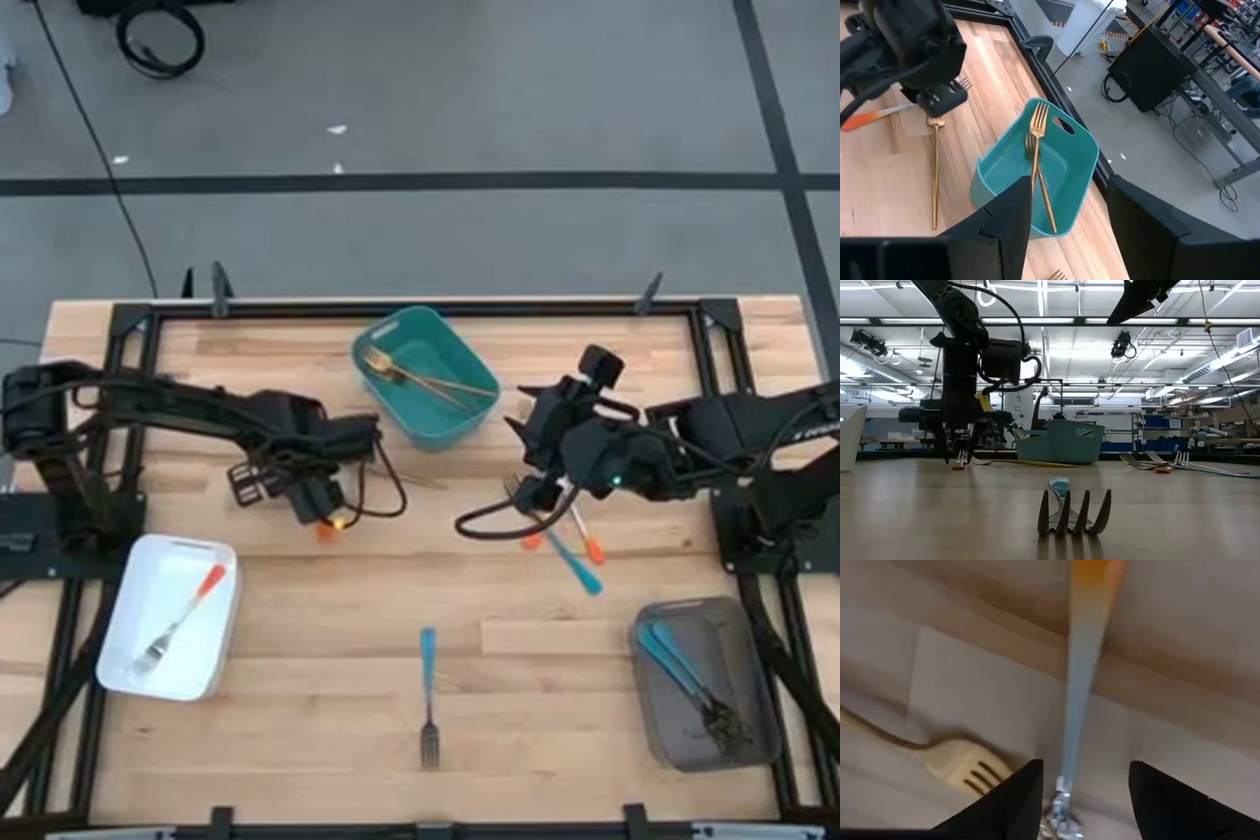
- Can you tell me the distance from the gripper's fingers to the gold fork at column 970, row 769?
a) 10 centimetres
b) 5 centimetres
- b
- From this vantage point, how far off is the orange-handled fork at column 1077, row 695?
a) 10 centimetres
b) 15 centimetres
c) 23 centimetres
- a
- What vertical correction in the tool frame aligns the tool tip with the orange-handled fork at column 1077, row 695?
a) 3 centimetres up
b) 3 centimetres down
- a
